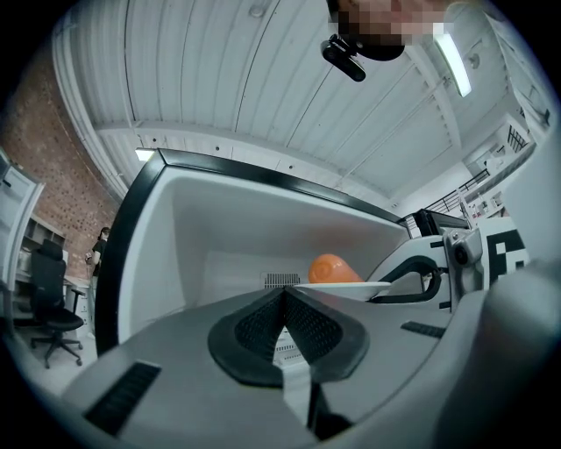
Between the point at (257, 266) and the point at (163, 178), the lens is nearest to the point at (163, 178).
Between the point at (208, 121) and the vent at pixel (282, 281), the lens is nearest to the vent at pixel (282, 281).
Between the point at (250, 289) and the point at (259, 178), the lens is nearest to the point at (259, 178).
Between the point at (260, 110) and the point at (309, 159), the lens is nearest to the point at (260, 110).
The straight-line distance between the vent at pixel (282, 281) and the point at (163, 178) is 27.1 cm.
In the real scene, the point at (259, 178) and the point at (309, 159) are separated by 201.1 cm, point to point.
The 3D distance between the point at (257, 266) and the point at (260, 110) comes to 172.8 cm.
